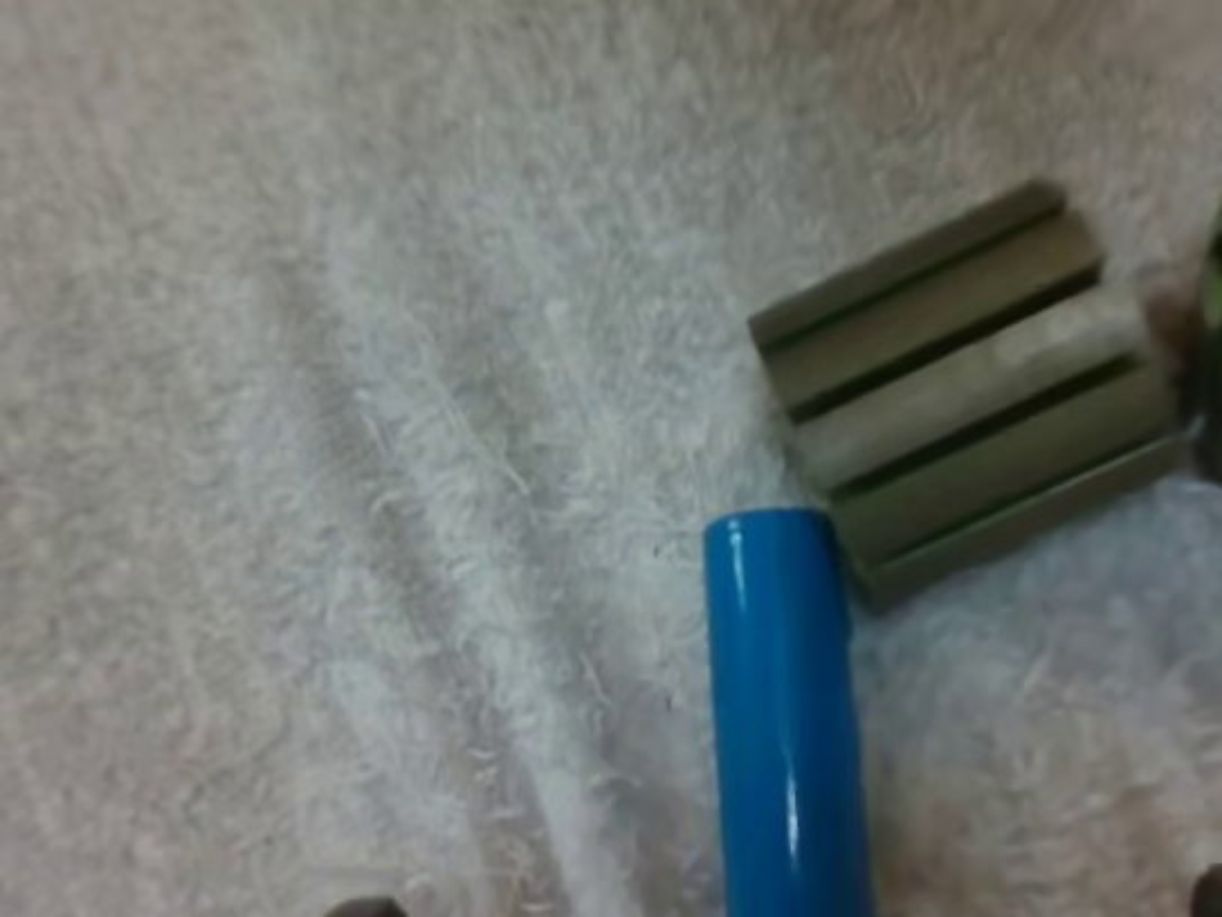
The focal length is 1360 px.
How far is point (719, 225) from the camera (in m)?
0.203
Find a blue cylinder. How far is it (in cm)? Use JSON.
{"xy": [787, 729], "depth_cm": 16.8}
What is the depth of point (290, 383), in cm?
21.2
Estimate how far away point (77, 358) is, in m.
0.221
